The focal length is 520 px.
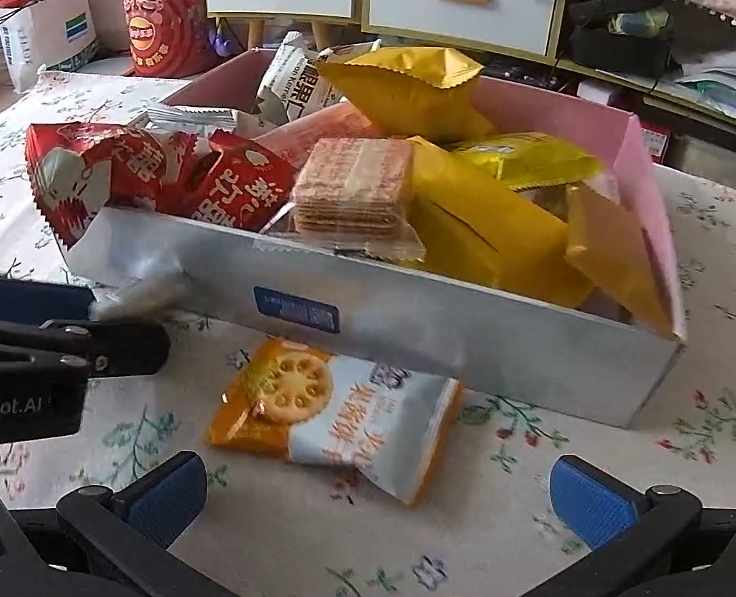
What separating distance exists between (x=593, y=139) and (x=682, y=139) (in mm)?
829

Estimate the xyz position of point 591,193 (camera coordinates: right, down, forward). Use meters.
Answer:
(0.098, -0.047, 0.216)

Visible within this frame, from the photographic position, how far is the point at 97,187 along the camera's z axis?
0.171 metres

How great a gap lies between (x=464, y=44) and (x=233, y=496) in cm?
101.4

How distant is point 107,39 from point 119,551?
1.903 metres

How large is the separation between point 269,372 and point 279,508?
46 millimetres

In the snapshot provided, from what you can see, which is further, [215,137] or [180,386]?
[215,137]

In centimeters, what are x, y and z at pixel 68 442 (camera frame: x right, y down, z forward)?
(-10.9, 5.0, 16.5)

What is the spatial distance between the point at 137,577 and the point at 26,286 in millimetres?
150

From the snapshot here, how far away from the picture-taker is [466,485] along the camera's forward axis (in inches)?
6.16

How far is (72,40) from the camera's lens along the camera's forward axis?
1354 millimetres

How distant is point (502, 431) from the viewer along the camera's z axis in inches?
6.74

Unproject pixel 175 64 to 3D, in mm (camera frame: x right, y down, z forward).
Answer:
(-524, -644, 1282)

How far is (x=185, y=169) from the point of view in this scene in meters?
0.190

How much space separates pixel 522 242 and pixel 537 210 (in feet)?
0.072

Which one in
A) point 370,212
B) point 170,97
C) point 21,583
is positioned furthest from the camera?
point 170,97

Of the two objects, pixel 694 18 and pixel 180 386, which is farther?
pixel 694 18

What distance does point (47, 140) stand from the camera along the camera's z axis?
160 mm

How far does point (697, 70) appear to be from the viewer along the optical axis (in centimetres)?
80.7

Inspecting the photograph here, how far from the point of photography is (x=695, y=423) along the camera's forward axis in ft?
0.570

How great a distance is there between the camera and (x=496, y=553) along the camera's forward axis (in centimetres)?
13.9

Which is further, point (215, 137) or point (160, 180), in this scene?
point (215, 137)

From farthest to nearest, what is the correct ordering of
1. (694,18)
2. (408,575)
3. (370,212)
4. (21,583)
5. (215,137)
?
1. (694,18)
2. (215,137)
3. (370,212)
4. (408,575)
5. (21,583)
